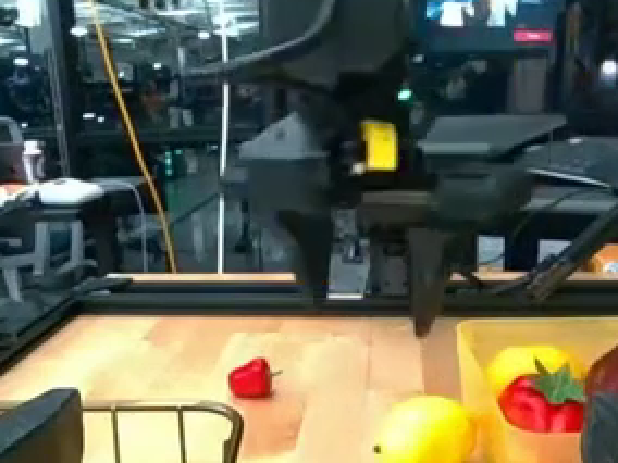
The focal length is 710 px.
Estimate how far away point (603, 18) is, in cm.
295.6
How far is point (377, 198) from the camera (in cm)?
35.5
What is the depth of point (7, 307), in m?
3.170
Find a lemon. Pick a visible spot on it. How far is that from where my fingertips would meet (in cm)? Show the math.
Where the fingertips would meet: at (341, 419), depth ≈ 11.0 cm
Lemon: at (423, 448), depth ≈ 44.3 cm
Forward = object depth − fingertip depth = 44.3 − 11.0 = 33.3 cm
Right of the fingertips ≈ 8.2 cm
Down from the fingertips ≈ 7.7 cm
Distance = √(forward² + right² + down²) = √(33.3² + 8.2² + 7.7²) = 35.1 cm
